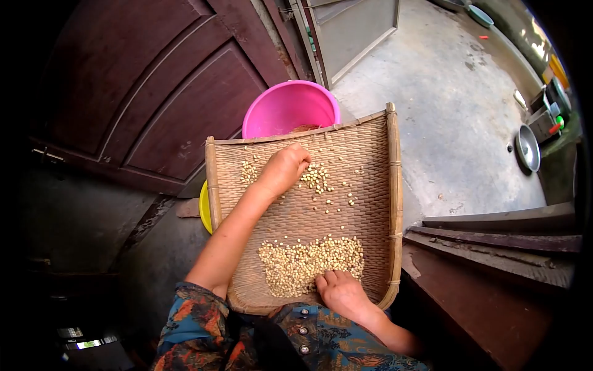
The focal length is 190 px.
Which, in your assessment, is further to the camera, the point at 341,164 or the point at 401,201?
the point at 341,164

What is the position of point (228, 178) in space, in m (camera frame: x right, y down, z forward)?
(-0.167, -0.016, 0.431)

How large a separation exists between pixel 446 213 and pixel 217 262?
1.00 metres

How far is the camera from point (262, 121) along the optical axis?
0.74 m

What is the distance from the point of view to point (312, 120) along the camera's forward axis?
0.86m

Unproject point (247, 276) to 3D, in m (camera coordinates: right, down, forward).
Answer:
(-0.117, 0.213, 0.394)

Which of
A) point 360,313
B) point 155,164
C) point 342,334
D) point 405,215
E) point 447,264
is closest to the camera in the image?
point 342,334

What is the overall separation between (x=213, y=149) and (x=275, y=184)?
0.666 ft

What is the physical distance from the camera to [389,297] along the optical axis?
0.26 meters

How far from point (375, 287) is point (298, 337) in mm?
196

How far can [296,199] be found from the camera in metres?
0.43

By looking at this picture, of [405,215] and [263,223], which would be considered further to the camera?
[405,215]

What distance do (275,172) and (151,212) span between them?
1182 mm

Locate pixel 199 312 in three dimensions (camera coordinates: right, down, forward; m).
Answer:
(-0.141, 0.182, 0.200)

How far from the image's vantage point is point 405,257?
53.0 centimetres

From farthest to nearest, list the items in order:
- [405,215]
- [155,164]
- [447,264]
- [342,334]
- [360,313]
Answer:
[405,215] → [155,164] → [447,264] → [360,313] → [342,334]

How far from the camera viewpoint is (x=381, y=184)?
0.35 meters

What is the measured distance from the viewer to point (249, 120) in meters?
0.68

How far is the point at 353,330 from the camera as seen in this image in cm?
20.6

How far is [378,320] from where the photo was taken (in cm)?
23.9

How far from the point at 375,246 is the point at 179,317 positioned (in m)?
0.37

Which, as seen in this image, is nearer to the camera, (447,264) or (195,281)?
(195,281)

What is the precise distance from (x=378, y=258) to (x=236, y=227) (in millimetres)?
271
